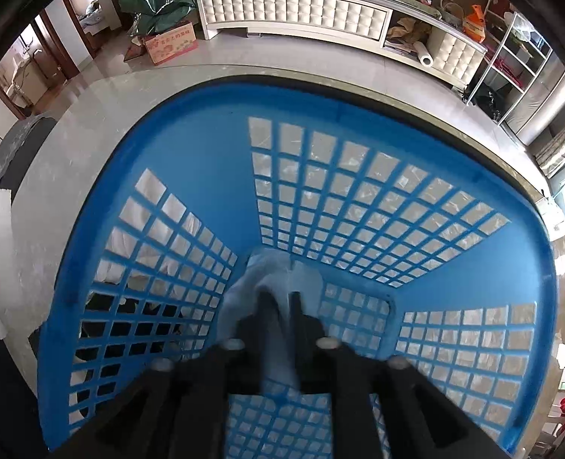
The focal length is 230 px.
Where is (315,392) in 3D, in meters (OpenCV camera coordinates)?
(0.011, 0.054, 0.063)

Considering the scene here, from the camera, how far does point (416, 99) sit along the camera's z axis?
0.840 m

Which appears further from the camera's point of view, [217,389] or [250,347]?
[250,347]

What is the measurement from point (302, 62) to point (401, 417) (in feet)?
4.029

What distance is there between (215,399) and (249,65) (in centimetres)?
120.7

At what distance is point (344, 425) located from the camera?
3.9cm

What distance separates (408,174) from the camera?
0.186 meters

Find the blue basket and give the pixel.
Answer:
(352, 210)

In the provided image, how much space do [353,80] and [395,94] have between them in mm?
204

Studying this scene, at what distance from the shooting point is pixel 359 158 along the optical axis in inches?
7.46

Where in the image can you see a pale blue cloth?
[273,285]

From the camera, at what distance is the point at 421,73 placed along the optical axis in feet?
3.067

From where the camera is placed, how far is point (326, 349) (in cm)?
7.2

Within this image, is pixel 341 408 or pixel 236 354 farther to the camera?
pixel 236 354

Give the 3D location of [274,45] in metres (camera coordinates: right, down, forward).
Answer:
(-0.036, -1.016, 0.970)

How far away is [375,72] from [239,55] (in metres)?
0.702

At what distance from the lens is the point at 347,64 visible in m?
0.907

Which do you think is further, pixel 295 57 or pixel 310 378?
pixel 295 57

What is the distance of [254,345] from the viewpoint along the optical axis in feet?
0.258
